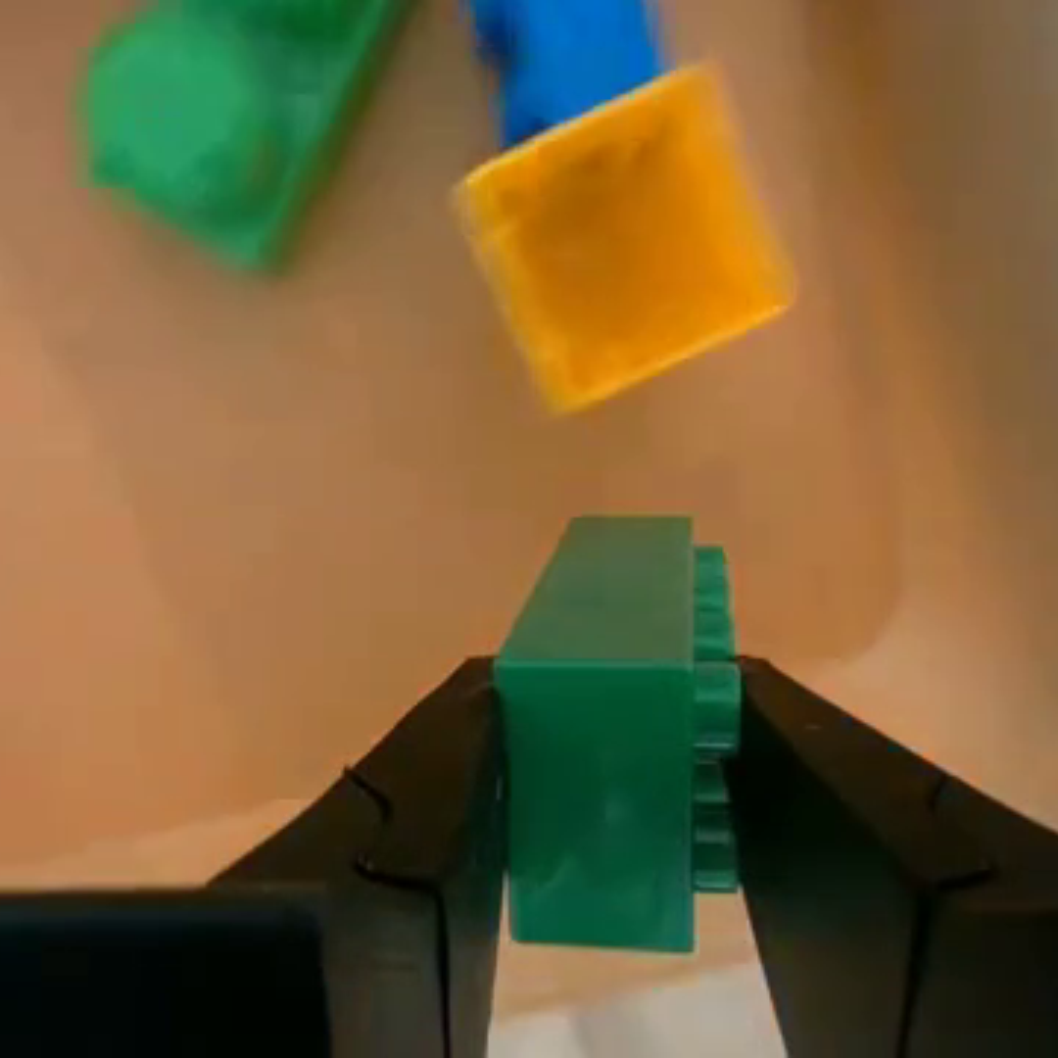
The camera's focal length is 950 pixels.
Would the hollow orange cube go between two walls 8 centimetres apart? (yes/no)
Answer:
yes
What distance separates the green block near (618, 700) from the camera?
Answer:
8.7 centimetres
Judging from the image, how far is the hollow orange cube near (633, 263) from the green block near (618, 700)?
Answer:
6.1 centimetres
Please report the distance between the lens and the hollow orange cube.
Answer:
12.1 centimetres
